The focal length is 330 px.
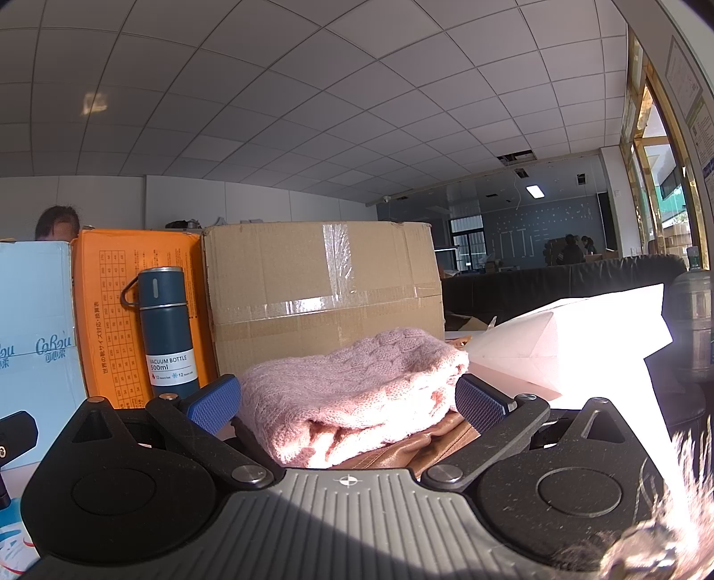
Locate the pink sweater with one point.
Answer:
(357, 388)

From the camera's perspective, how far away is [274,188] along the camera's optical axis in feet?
15.736

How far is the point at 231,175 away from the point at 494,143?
3460mm

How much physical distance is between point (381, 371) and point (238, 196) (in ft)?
14.991

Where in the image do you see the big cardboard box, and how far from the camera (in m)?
[321, 290], 0.500 m

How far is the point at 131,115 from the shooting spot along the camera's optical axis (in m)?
2.127

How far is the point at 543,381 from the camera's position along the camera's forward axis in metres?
0.364

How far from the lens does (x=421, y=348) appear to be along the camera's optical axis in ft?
1.092

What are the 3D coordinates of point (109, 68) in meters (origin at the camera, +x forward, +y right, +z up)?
(1.458, -1.653, 1.598)

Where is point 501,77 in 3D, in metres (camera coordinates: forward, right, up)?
(2.233, 1.377, 1.937)

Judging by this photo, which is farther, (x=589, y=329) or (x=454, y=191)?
(x=454, y=191)

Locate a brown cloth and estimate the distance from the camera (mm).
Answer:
[414, 446], 249 mm

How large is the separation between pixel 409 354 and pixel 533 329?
17.9 centimetres

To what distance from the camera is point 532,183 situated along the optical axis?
4.943 meters

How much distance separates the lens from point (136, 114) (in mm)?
2147

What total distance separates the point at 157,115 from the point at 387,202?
181.66 inches

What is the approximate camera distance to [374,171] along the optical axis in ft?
15.027

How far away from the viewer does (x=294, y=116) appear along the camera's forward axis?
2.839m

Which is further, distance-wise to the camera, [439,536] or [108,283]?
[108,283]

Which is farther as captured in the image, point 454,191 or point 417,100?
point 454,191
